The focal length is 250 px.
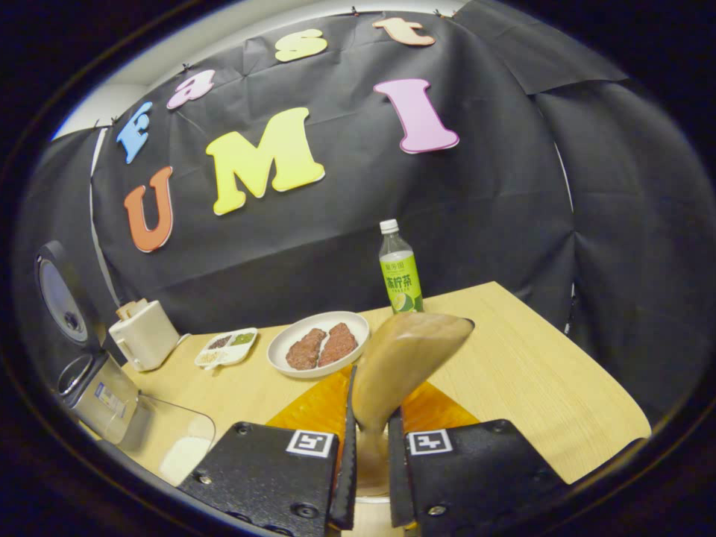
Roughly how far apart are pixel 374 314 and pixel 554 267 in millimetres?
630

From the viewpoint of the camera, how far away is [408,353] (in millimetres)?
73

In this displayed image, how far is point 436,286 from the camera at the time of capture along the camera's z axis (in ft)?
2.118

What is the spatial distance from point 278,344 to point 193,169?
2.228 ft

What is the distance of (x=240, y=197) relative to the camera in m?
0.605

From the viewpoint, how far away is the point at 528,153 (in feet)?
1.634

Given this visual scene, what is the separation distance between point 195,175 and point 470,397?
922 mm

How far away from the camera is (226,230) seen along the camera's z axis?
2.038ft

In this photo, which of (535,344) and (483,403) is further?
(535,344)

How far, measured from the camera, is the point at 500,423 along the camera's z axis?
0.058 m

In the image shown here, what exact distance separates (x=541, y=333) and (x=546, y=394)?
5.71 inches

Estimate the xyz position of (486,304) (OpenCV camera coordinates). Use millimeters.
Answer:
(270, 85, 446)

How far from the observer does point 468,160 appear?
54.0 centimetres

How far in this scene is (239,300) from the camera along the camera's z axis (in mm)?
657

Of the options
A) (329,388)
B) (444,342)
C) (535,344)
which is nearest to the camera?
(444,342)

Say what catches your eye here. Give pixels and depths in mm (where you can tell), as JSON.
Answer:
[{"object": "table", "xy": [541, 380], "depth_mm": 208}, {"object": "cooker", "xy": [100, 388]}]

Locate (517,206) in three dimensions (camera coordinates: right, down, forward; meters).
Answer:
(0.462, -0.206, 0.559)

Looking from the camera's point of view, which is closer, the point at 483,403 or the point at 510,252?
the point at 483,403
